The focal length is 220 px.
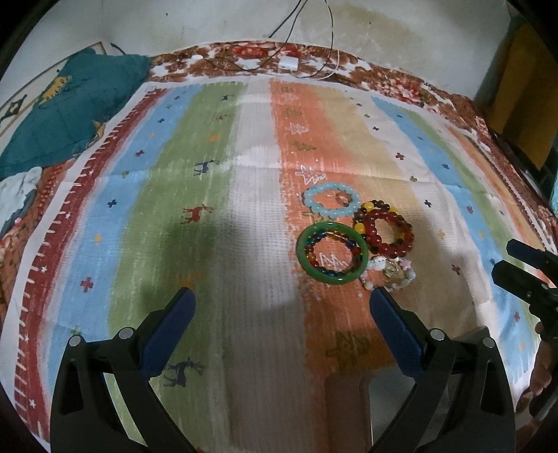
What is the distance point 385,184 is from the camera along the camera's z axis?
0.299 metres

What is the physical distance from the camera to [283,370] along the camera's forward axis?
0.147 m

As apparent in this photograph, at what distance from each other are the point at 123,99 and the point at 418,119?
2.950 ft

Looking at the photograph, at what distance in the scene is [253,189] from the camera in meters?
0.258

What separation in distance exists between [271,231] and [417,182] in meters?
0.276

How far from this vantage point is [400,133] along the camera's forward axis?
423 millimetres

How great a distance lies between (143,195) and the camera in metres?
0.233

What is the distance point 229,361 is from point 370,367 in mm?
124

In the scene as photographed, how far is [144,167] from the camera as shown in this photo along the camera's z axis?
264 millimetres

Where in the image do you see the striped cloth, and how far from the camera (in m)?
(216, 244), 0.208 m

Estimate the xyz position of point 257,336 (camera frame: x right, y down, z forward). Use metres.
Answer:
(-0.020, 0.087, 0.161)

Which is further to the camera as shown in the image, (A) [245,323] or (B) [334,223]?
(B) [334,223]

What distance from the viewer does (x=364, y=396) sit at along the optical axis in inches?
5.28

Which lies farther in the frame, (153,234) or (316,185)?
(316,185)

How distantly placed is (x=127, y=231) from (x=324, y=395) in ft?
0.860

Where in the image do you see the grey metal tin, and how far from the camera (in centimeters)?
(379, 400), 12.8 centimeters

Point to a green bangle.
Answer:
[331,253]

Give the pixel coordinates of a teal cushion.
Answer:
(70, 108)

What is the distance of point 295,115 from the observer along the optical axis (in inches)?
15.42

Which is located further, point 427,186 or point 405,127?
point 405,127

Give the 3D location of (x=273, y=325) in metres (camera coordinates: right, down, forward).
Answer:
(-0.008, 0.080, 0.169)
